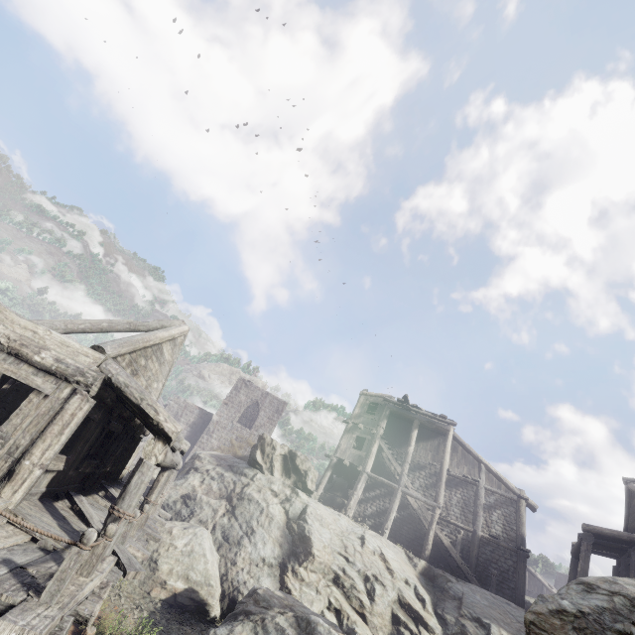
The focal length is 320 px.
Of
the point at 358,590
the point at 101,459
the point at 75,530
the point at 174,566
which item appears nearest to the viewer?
the point at 75,530

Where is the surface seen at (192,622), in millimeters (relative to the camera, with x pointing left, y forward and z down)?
(4348, 11086, 10653)

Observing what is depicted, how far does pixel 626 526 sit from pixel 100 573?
2640 cm

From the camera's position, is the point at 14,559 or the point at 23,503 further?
the point at 23,503

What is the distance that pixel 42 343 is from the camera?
7.22 m

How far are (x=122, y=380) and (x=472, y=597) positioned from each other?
57.8 feet

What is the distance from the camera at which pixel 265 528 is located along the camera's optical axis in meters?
14.7

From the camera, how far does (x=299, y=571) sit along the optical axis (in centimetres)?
1302

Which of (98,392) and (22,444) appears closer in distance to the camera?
(22,444)

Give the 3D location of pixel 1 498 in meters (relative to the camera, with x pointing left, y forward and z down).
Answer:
(5.72, 5.74, 3.27)

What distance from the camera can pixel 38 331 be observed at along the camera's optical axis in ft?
24.0

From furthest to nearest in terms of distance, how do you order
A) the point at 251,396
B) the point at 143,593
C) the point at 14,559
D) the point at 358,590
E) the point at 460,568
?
1. the point at 251,396
2. the point at 460,568
3. the point at 358,590
4. the point at 143,593
5. the point at 14,559

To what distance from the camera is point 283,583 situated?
1277cm

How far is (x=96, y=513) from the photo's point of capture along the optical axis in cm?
887

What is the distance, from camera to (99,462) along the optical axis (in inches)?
403

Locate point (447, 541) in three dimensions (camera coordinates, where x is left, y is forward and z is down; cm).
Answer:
(-744, 1811, 1276)

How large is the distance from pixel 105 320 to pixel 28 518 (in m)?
6.31

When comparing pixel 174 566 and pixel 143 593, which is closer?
pixel 143 593

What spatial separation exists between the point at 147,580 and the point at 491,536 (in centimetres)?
1898

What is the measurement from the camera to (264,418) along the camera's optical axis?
32844mm

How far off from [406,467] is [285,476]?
8233mm

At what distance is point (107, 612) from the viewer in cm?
936

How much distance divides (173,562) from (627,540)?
2224 centimetres
